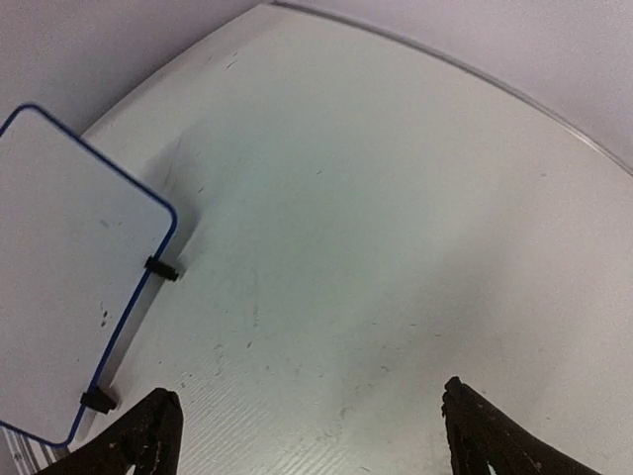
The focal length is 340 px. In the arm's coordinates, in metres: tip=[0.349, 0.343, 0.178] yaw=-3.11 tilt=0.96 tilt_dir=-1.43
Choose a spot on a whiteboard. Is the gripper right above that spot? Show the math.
Whiteboard: at (69, 267)
Going straight down, the gripper lands at: (350, 405)
Gap right in the picture ≈ -0.242 m
Gap up in the picture ≈ 0.101 m
Picture right, in the arm's axes = (cos(yaw), sin(yaw)) = (cos(-3.11), sin(-3.11)) = (-1.000, -0.032)
Picture up, in the arm's axes = (-sin(yaw), cos(yaw)) = (0.032, -1.000)
Move = gap right * picture right + gap up * picture up = -0.242 * (-1.000, -0.032) + 0.101 * (0.032, -1.000) = (0.245, -0.093) m
New position = tip + move = (0.349, 0.343) + (0.245, -0.093) = (0.594, 0.250) m
Length of the move = sqrt(0.245^2 + (-0.093)^2) = 0.262 m
Lined up (within 0.02 m)? 0.262 >= 0.02, so no
